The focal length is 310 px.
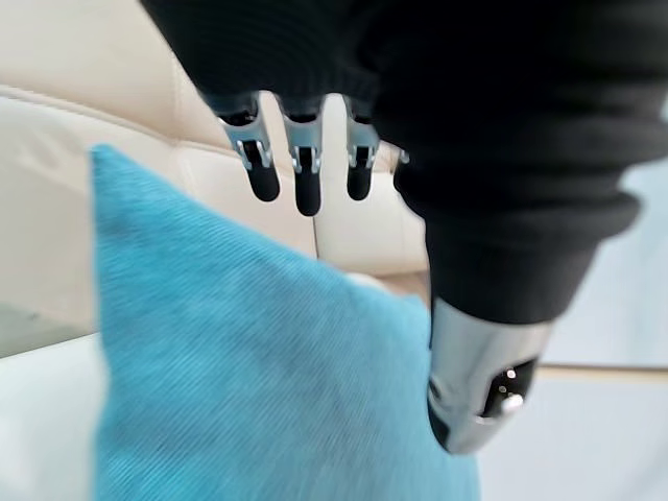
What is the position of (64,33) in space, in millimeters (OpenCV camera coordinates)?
(-239, -192, 266)

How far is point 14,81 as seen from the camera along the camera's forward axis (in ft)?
0.766

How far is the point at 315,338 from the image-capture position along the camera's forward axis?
15.9cm

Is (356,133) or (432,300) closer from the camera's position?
(432,300)

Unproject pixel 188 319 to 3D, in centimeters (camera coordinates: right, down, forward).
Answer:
(-6.4, 2.5, 12.9)

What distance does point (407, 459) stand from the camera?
172mm

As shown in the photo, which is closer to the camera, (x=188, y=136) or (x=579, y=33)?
(x=579, y=33)

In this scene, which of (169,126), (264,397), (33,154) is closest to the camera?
(264,397)

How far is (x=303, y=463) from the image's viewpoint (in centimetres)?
13.7

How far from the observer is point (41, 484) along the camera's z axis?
15.4 cm

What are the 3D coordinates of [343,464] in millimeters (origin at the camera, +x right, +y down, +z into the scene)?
(0, 95, 147)

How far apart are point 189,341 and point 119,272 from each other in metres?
0.037

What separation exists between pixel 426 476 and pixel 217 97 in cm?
20.1

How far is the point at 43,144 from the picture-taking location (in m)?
0.249

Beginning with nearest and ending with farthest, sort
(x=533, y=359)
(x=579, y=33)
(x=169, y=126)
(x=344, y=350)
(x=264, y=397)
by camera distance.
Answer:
(x=579, y=33)
(x=533, y=359)
(x=264, y=397)
(x=344, y=350)
(x=169, y=126)

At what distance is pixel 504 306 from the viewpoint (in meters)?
0.060

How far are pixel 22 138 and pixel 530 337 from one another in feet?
1.136

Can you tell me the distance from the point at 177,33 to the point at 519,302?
0.087m

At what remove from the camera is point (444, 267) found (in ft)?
0.212

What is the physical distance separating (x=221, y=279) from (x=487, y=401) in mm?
111

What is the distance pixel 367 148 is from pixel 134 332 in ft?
0.412

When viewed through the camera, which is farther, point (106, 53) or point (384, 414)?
point (106, 53)

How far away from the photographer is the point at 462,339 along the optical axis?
68 millimetres
